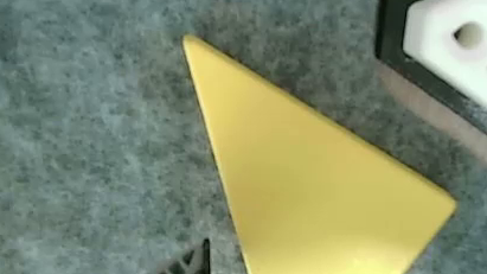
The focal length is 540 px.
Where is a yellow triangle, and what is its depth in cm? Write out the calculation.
Pixel: (334, 218)
Opposite edges: (235, 225), (415, 174)
Span in the image = √((415 - 235)² + (225 - 174)²) = 187 px
True span ≈ 4.2 cm
Distance from the camera = focal length × true span / span in the image = 540 × 4.2 / 187 = 12.1 cm
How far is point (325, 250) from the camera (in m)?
0.12
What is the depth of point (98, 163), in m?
0.12
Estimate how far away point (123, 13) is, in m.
0.11
